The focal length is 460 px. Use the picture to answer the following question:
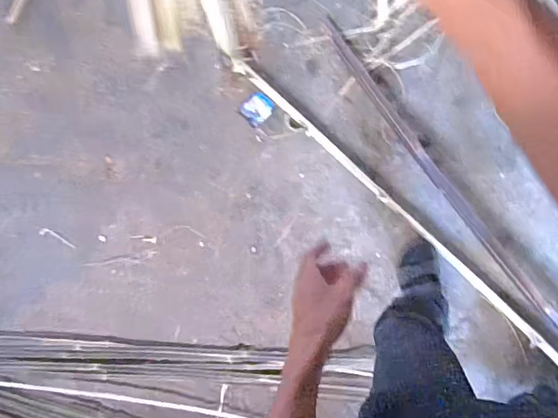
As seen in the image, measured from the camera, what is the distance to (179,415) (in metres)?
1.36

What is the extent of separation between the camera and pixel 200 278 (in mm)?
1278

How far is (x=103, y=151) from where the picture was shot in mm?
1348

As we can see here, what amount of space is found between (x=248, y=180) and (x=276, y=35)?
381mm

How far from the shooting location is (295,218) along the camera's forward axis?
3.945 feet

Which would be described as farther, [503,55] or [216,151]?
[216,151]

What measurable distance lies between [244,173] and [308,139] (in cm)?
19.5

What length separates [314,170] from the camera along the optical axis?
118.0 centimetres

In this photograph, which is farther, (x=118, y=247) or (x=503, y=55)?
(x=118, y=247)

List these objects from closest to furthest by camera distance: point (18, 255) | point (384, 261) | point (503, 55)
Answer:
point (503, 55), point (384, 261), point (18, 255)

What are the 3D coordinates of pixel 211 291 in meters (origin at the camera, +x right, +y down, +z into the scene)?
(-0.175, 0.217, 1.261)

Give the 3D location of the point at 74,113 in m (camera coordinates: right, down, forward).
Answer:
(-0.573, -0.273, 1.361)

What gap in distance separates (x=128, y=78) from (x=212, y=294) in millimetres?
639

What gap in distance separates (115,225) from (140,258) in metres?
0.12

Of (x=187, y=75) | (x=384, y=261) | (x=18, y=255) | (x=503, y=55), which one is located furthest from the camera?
(x=18, y=255)

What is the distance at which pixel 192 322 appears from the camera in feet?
4.21

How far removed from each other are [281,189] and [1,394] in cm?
101.5

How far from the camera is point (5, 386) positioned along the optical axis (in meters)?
1.43

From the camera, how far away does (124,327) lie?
4.399 feet

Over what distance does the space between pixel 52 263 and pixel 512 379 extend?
125.9 centimetres

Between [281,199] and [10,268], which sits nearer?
[281,199]

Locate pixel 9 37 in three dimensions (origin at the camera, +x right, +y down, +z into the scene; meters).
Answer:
(-0.766, -0.495, 1.383)

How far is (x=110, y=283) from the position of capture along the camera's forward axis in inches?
53.26
